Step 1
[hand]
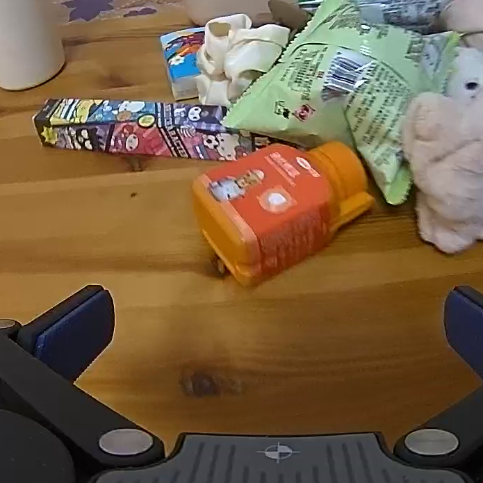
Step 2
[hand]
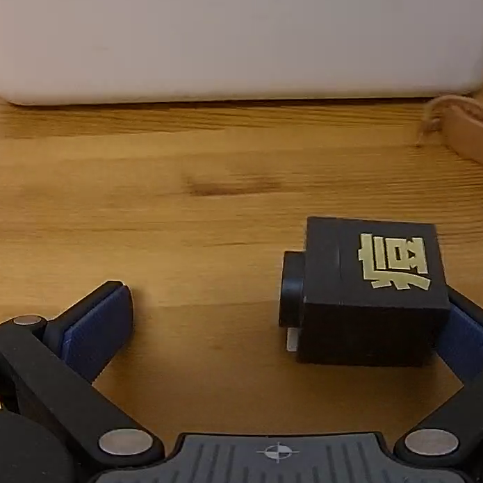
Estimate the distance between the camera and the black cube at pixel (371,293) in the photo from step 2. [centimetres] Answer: 12.5
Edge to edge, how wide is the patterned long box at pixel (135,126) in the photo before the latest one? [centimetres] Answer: 3.4
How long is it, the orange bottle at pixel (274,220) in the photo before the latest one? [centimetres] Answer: 8.7
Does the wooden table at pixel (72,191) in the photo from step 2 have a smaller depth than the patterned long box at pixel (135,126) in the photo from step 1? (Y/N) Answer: Y.
